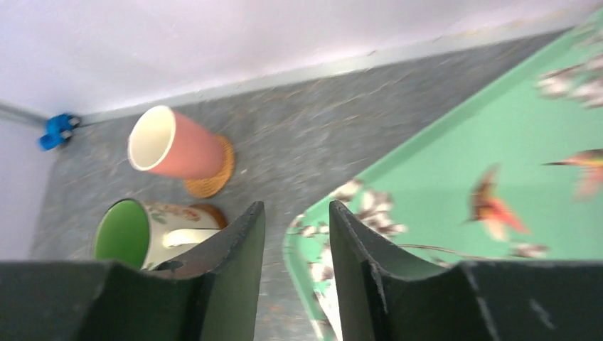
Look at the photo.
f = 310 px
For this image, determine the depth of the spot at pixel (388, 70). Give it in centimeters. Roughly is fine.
approximately 37 centimeters
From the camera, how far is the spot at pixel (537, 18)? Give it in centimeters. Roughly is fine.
approximately 31 centimeters
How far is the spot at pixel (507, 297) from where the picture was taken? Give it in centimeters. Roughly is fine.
approximately 3 centimeters
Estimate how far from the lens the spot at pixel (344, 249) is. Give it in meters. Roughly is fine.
approximately 0.10 meters
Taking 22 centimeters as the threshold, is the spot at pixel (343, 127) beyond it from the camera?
yes
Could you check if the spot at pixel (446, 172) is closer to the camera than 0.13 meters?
no
